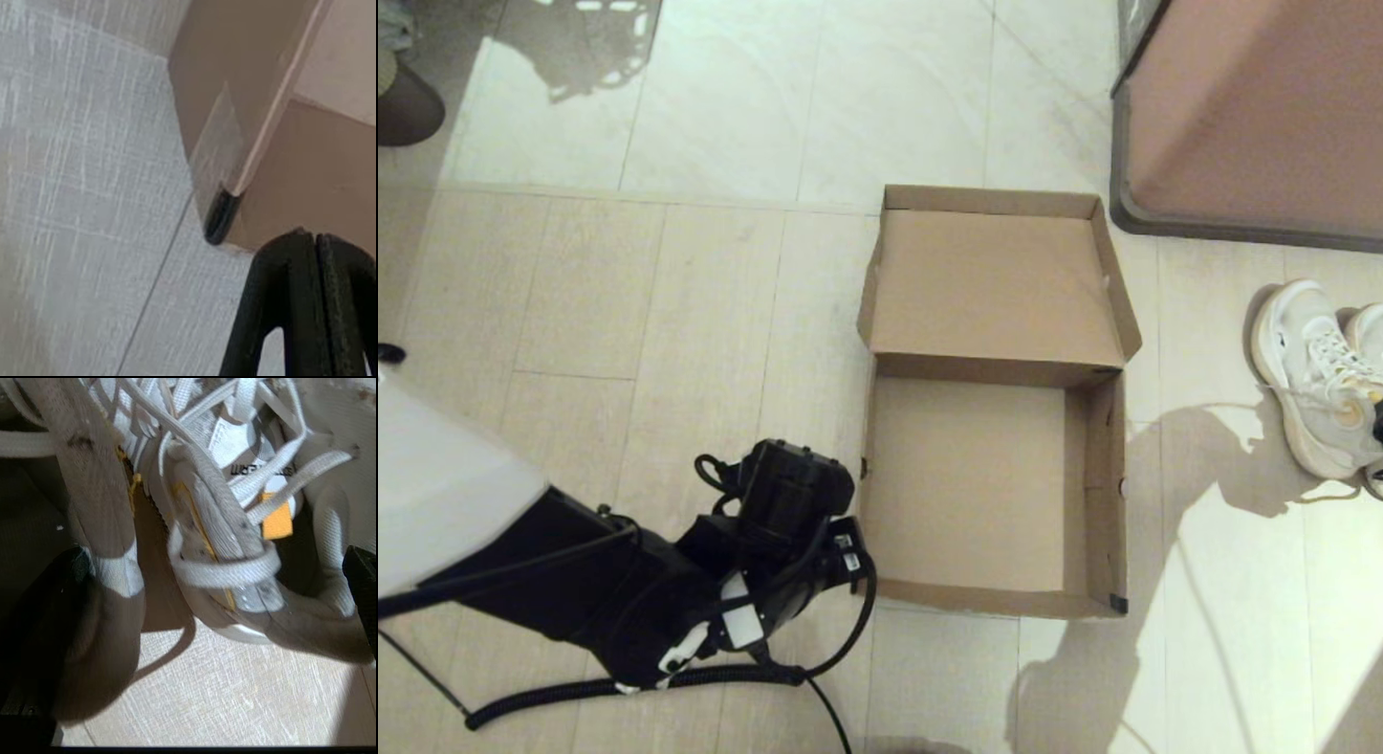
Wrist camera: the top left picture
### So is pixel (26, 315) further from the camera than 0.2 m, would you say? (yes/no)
Yes.

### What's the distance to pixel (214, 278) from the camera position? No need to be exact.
0.40 m.

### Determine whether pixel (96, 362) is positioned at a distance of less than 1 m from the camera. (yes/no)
Yes.

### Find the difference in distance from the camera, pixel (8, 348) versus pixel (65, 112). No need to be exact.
0.06 m.

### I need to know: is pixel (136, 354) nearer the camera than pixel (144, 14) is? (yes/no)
No.

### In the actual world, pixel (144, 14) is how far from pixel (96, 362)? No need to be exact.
0.18 m.

